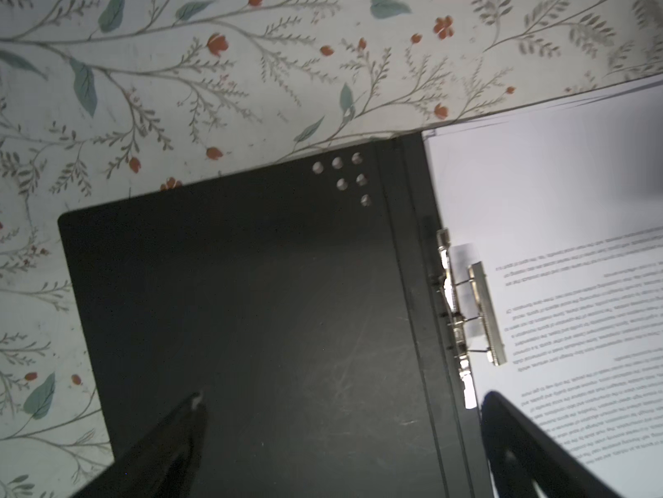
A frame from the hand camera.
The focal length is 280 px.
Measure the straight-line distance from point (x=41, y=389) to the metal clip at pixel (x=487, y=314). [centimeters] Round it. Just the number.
32
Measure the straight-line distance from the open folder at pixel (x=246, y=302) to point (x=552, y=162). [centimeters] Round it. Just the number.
26
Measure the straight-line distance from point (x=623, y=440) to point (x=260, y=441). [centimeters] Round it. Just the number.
29
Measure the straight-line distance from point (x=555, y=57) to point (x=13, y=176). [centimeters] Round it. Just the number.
41
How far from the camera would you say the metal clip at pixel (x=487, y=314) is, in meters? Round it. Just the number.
0.19
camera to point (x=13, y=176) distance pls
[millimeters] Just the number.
208
